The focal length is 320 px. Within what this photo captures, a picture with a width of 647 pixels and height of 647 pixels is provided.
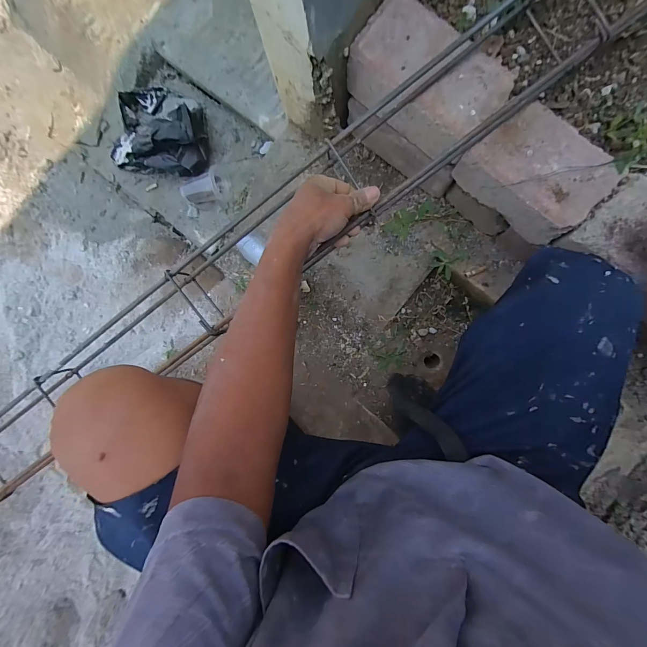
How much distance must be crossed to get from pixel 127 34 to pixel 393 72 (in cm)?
62.5

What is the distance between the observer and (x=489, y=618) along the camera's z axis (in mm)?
178

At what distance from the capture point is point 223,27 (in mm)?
635

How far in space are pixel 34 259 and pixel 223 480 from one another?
2.778ft

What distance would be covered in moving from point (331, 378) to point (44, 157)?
2.758ft

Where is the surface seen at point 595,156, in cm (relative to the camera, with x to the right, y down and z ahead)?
(33.8, -20.8, 39.5)

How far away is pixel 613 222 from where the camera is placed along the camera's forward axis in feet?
1.300

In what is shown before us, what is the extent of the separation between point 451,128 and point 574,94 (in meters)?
0.166

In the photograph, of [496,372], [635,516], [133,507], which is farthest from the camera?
[635,516]

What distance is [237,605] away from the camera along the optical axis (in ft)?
0.616

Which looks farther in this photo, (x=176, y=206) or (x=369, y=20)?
(x=176, y=206)

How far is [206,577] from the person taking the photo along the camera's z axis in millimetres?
188

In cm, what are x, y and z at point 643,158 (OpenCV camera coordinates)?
(40.2, -20.7, 39.9)

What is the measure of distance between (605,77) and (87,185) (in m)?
0.966

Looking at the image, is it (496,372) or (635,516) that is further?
(635,516)

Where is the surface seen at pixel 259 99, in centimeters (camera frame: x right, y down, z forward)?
(-12.9, -45.4, 64.3)

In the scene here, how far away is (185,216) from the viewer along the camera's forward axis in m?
0.722

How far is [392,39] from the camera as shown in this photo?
41.4 cm

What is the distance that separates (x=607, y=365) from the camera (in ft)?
1.003

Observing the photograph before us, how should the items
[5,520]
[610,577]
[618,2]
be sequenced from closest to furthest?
1. [610,577]
2. [618,2]
3. [5,520]

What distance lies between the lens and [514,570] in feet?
0.687

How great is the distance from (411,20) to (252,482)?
0.572m

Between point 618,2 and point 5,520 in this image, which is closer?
point 618,2
